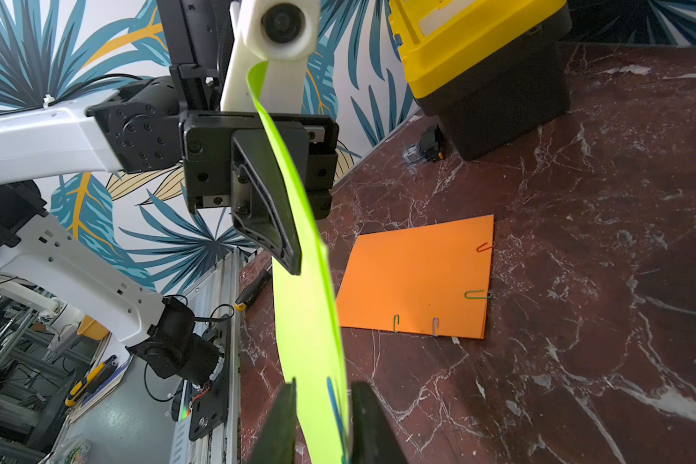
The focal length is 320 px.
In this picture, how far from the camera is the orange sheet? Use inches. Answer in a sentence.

The orange sheet sits 16.2 in from the camera.

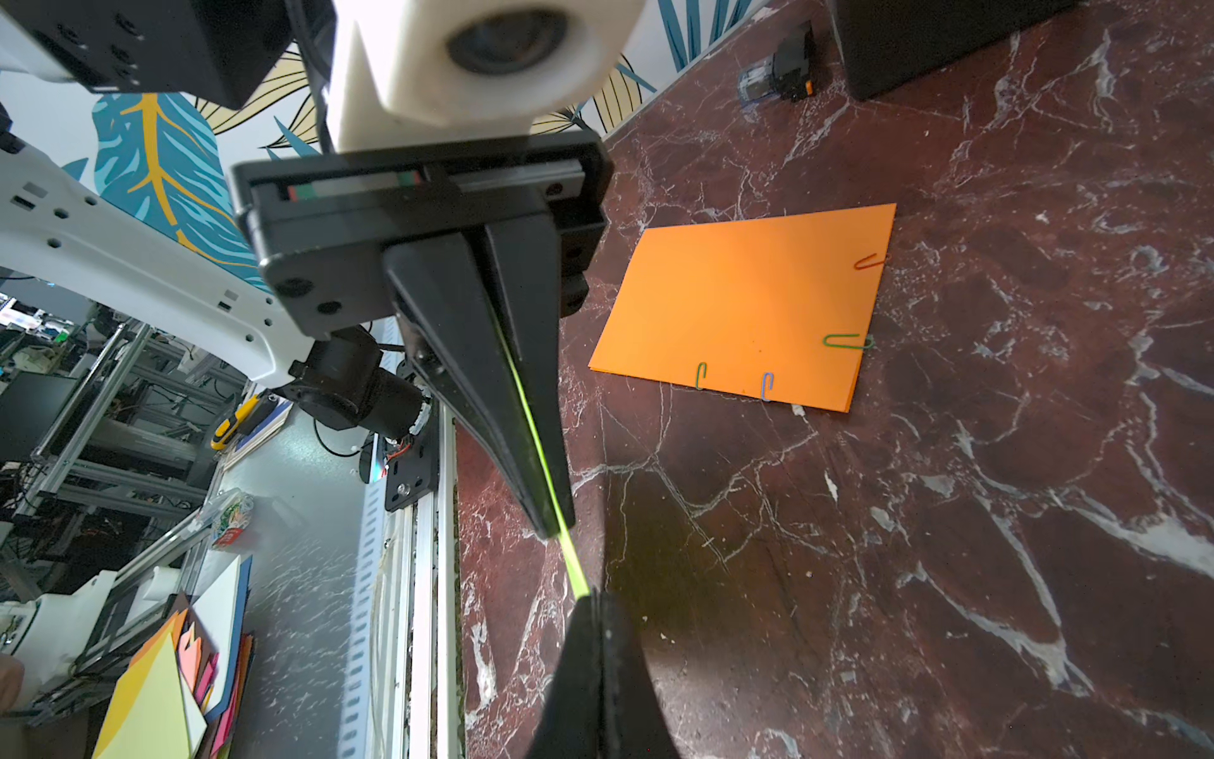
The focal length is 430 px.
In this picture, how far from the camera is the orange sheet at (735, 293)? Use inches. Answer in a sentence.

The orange sheet at (735, 293) sits 13.3 in from the camera.

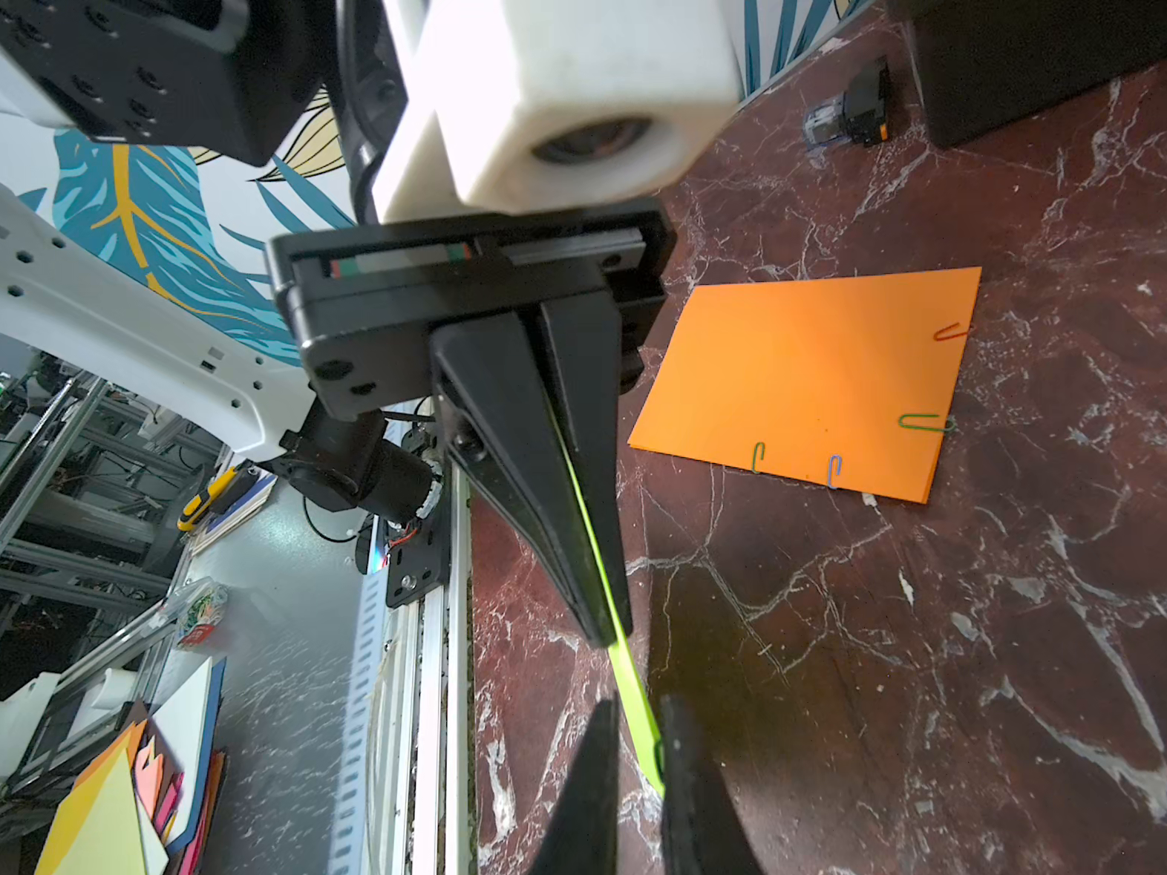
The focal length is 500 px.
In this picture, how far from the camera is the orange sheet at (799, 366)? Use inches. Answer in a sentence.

The orange sheet at (799, 366) sits 13.6 in from the camera.

